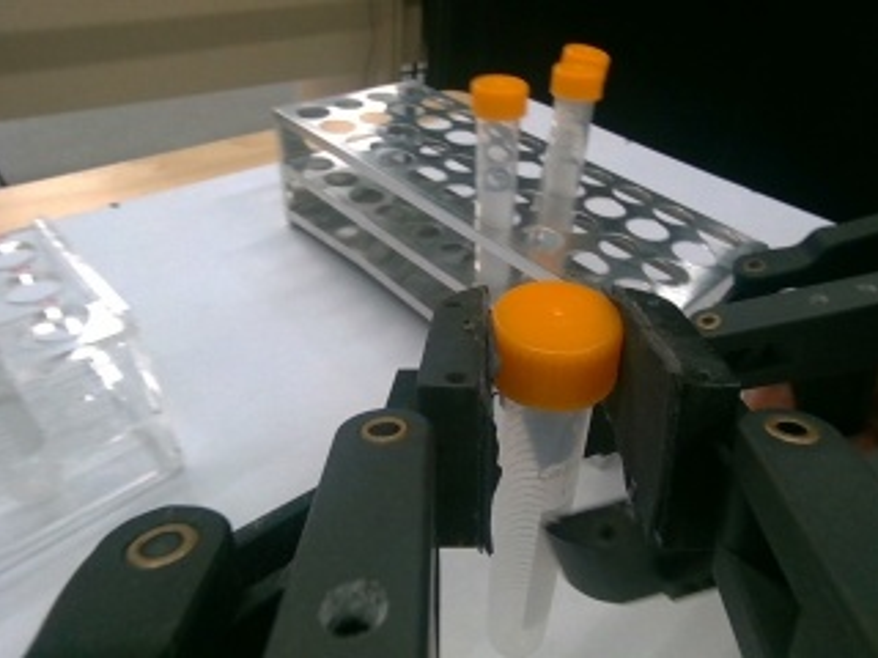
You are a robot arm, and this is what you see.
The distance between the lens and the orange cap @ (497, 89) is 21.5 centimetres.
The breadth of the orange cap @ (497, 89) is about 2.0 centimetres.
